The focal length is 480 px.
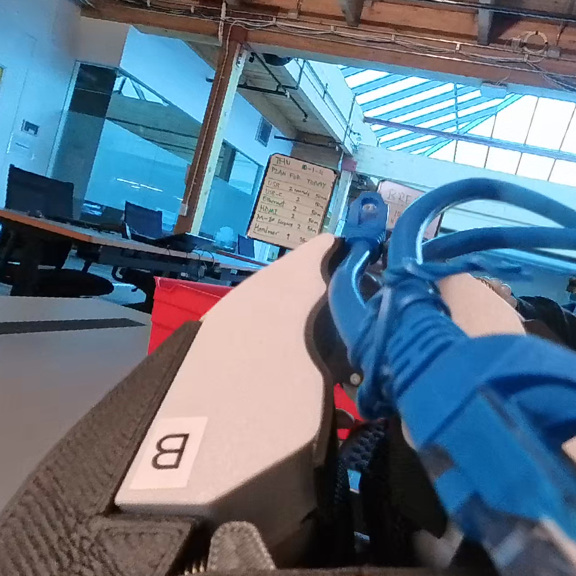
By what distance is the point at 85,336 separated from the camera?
679 millimetres

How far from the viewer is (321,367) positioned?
8.5 cm

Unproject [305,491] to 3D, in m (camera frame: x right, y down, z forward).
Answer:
(0.004, 0.030, 0.071)

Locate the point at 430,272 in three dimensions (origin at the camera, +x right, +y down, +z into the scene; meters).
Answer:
(0.031, -0.003, 0.097)

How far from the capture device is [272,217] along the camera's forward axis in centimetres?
174.6

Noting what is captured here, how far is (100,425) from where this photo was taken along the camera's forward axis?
8.0cm

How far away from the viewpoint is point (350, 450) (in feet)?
1.206

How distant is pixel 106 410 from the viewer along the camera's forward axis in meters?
0.083

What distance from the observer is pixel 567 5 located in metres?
3.558

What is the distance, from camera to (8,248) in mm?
2920

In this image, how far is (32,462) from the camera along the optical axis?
0.334 metres
